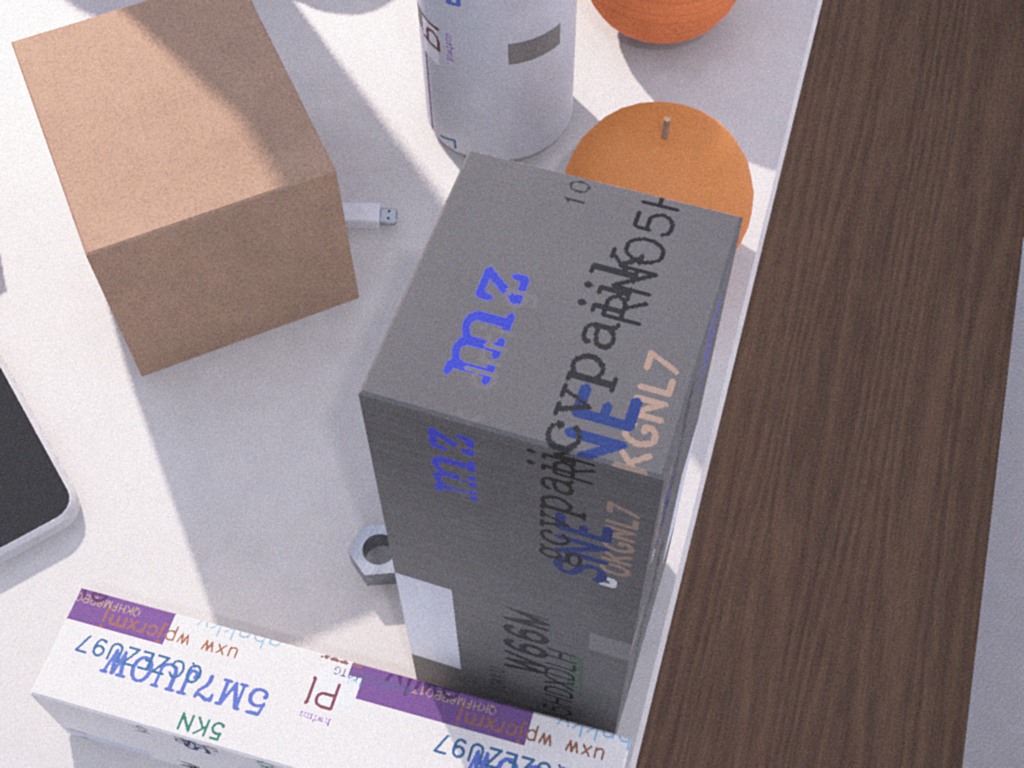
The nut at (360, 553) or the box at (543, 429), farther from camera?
the nut

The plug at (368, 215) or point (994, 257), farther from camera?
point (994, 257)

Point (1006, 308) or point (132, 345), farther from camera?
point (1006, 308)

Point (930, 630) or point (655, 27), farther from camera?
point (930, 630)

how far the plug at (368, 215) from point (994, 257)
121.1 cm

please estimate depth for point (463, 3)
51.0 cm

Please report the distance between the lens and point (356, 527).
49.6 cm

